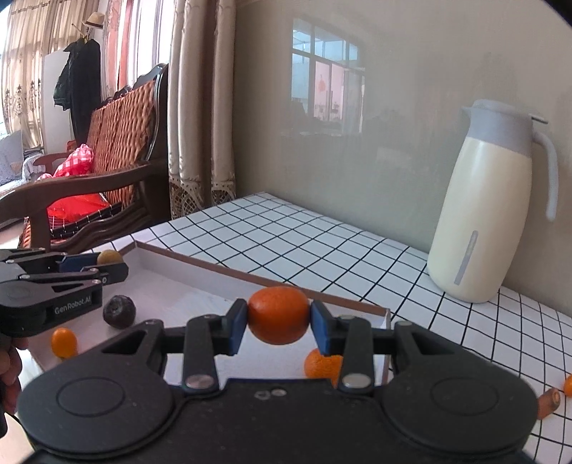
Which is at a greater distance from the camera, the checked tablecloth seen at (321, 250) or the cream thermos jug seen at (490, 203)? the checked tablecloth
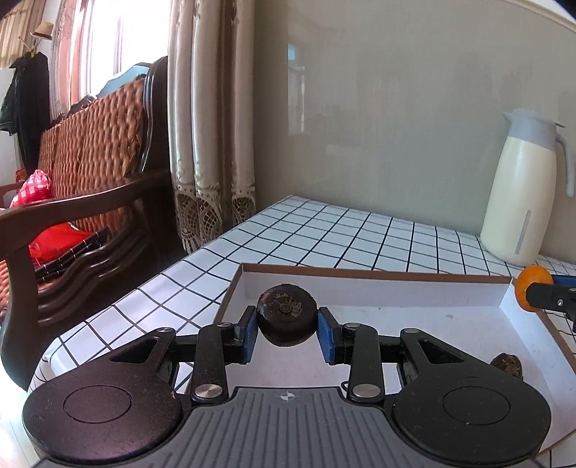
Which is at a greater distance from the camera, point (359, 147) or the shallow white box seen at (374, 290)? point (359, 147)
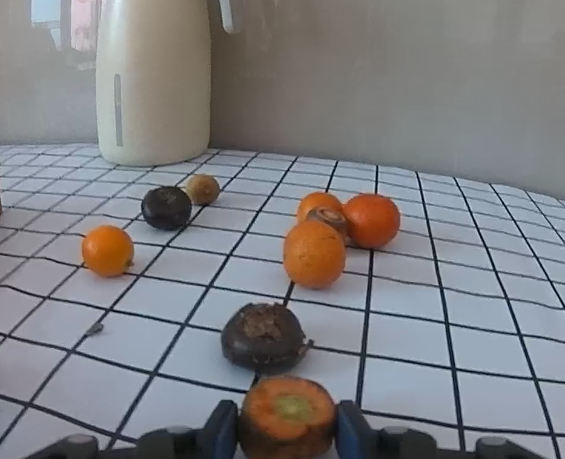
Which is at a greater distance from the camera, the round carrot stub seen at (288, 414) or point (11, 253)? point (11, 253)
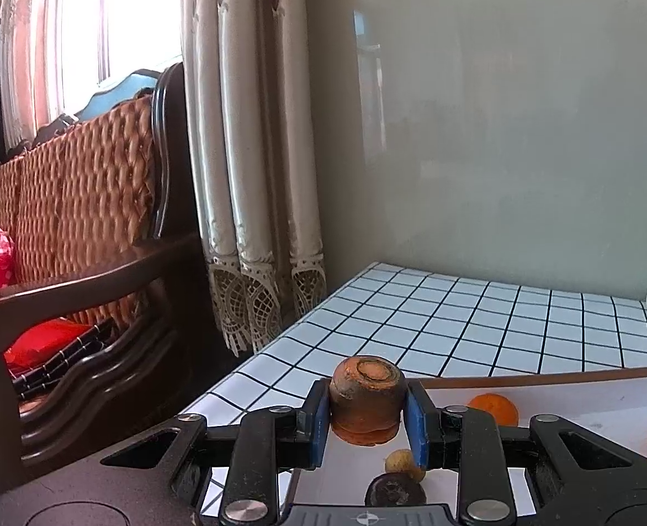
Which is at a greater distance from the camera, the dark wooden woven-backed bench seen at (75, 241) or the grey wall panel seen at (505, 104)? the dark wooden woven-backed bench
